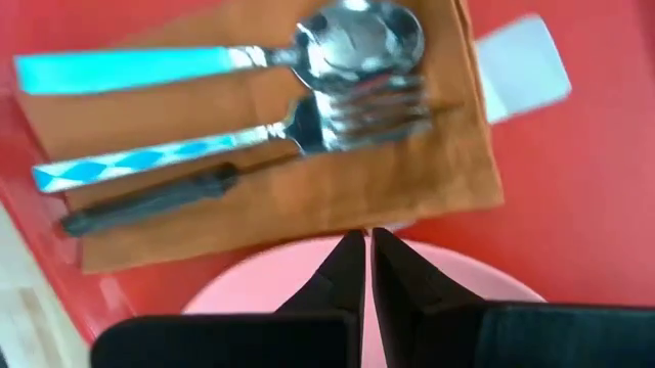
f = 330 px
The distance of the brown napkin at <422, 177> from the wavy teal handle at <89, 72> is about 0.170 meters.
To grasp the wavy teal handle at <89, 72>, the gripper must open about 0.017 meters.
